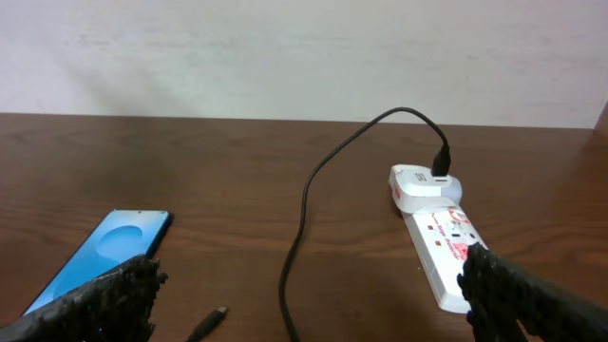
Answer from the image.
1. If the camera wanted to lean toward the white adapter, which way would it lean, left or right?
right
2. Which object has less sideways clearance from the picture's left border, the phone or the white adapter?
the phone
